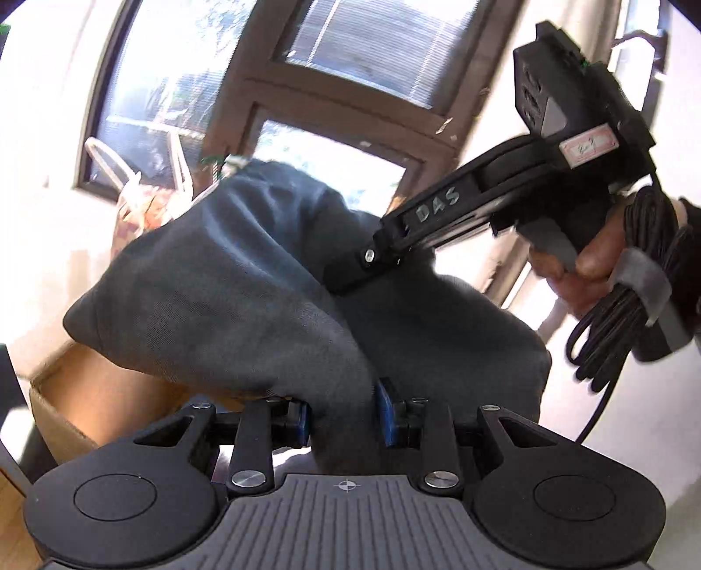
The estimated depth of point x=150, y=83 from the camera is 76.0 cm.
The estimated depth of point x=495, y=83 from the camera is 64.5 cm.
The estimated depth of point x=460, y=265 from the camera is 82.8 cm.
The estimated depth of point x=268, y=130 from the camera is 80.1 cm.
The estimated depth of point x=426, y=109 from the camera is 71.9 cm.
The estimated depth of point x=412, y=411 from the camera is 9.9 cm.
